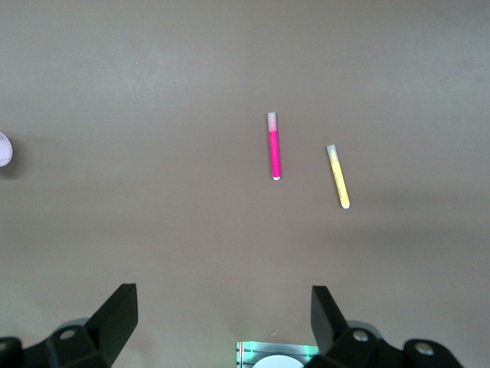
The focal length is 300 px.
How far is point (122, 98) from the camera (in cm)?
59.7
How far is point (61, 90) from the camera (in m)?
0.604
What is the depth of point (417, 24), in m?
0.520
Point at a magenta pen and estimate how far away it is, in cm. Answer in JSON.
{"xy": [274, 150], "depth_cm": 58.6}
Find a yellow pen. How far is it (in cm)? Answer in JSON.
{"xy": [338, 178], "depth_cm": 58.3}
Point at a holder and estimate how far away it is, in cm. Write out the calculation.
Location: (2, 150)
Edges: (6, 136), (6, 165)
Apparent size = 165 − 136 = 29 px
True size ≈ 6.0 cm
Distance = focal length × true size / apparent size = 300 × 6.0 / 29 = 62.1 cm
